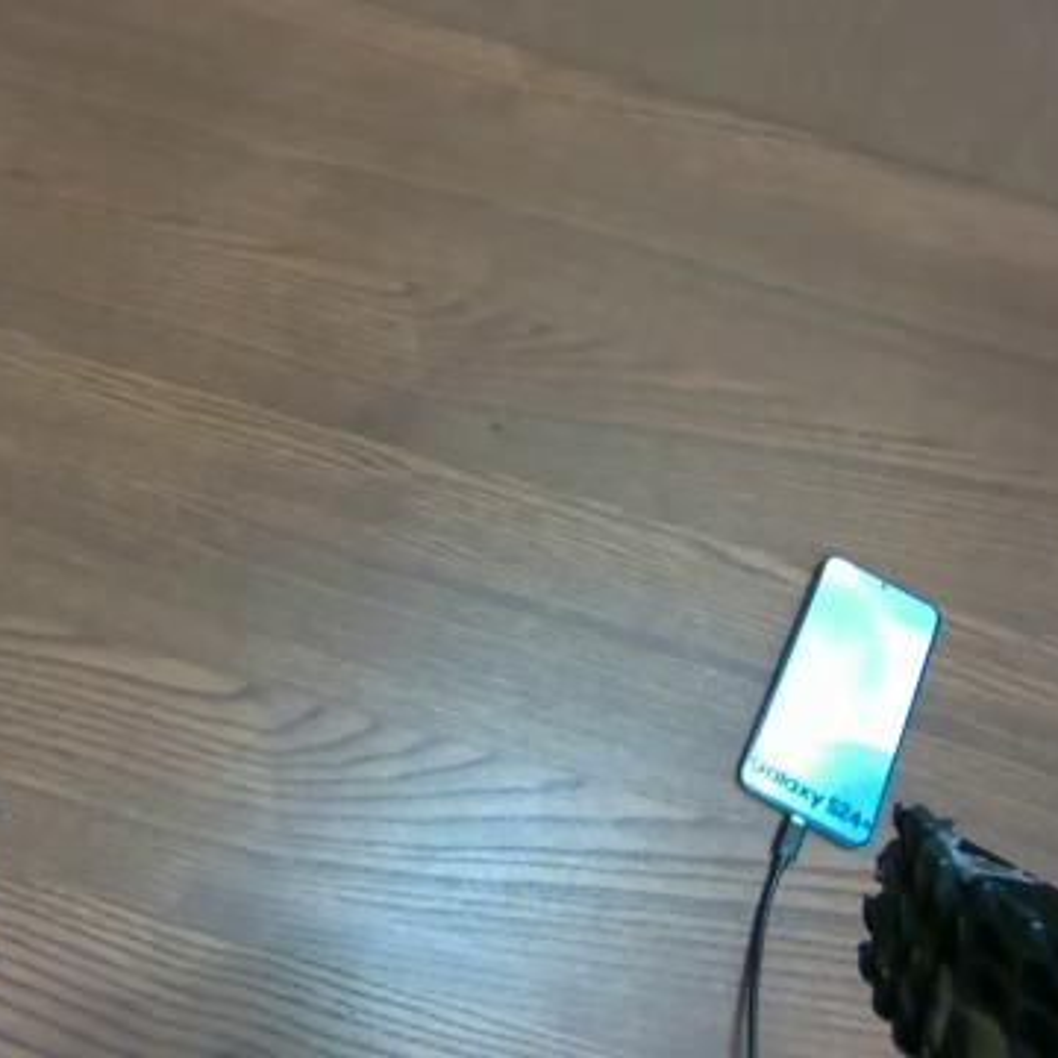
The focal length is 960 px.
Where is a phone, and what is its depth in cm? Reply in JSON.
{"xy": [856, 659], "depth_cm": 55.2}
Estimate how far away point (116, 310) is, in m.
0.59
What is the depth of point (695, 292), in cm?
65.8
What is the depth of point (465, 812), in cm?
49.1
